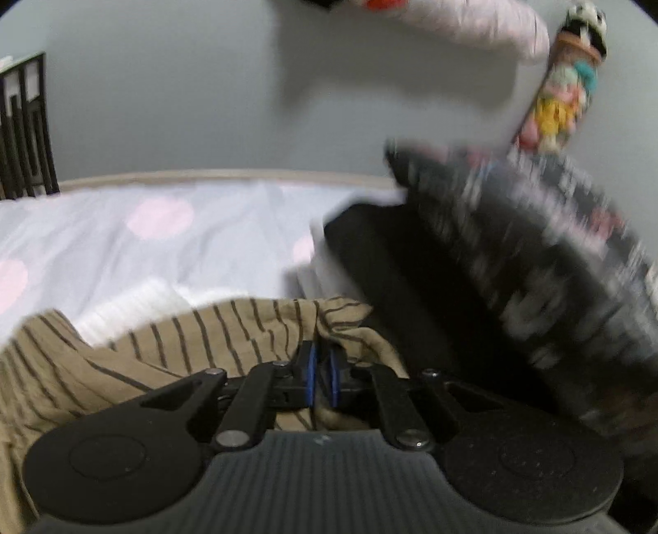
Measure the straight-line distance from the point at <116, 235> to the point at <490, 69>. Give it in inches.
Around 64.4 in.
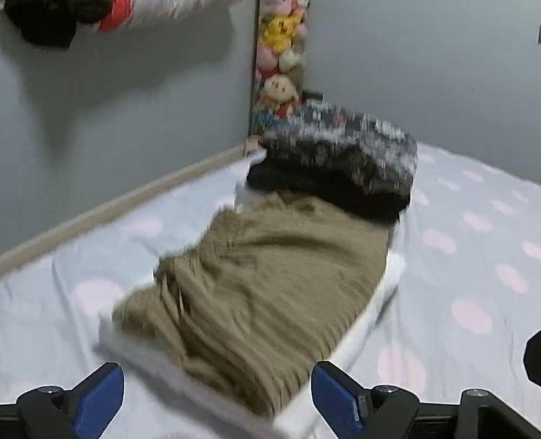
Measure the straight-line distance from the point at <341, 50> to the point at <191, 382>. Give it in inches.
Around 84.1 in.
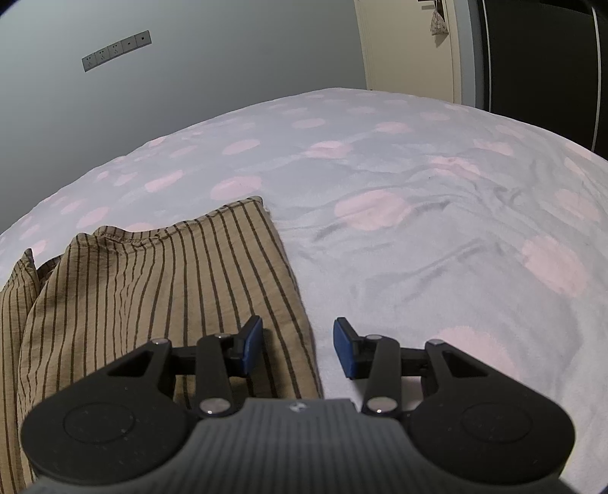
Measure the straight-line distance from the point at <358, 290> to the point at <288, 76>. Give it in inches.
Around 65.5 in.
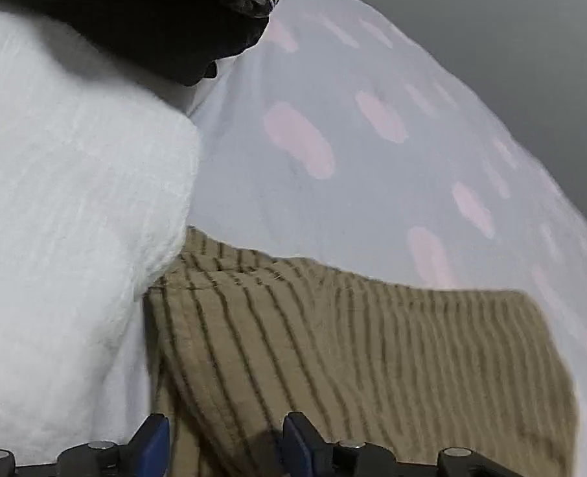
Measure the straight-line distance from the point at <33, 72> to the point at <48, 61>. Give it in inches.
Around 0.4 in.
